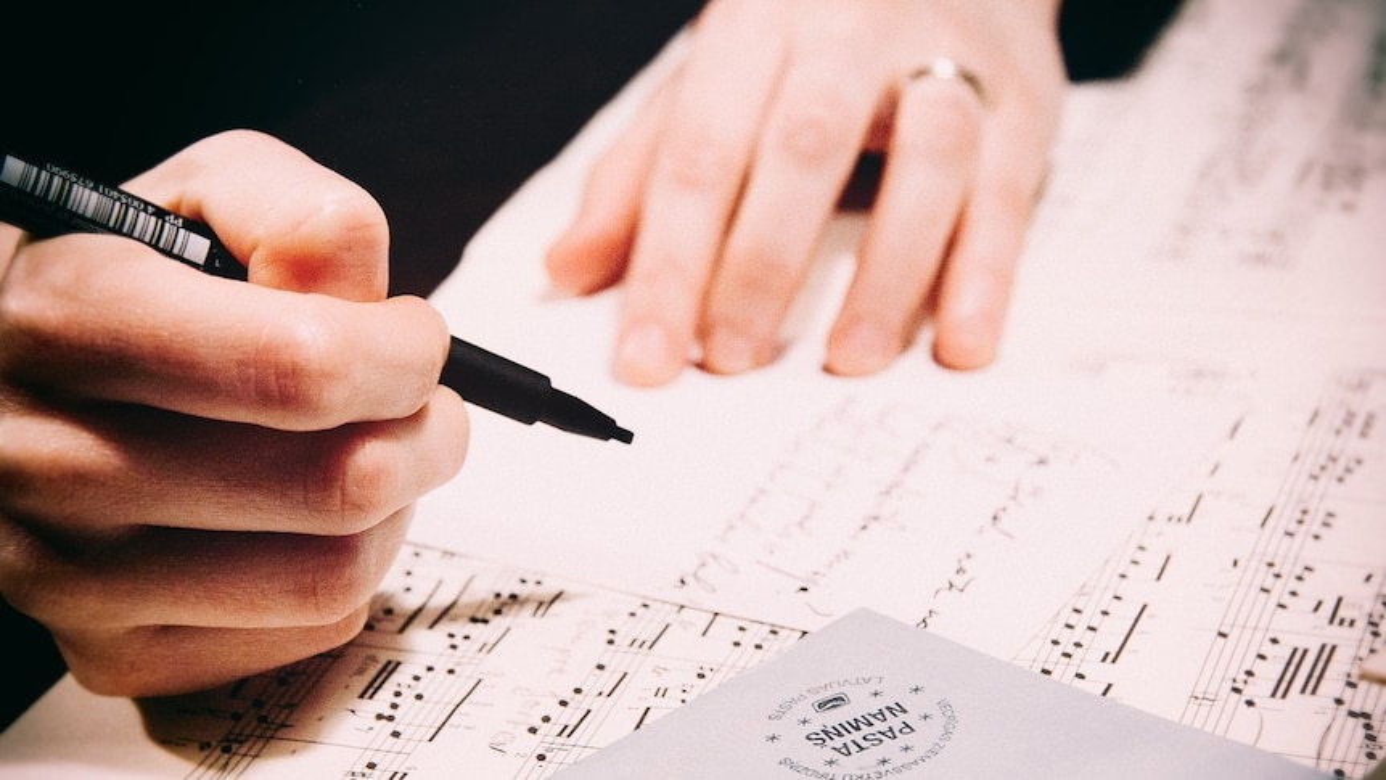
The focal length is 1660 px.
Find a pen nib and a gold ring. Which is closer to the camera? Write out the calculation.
Pen nib: at (582, 418), depth ≈ 31.8 cm
Gold ring: at (949, 73), depth ≈ 44.4 cm
Comparison: 31.8 < 44.4
Closer to the camera: pen nib
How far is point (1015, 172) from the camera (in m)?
0.441
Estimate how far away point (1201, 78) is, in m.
0.545
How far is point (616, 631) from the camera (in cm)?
31.3
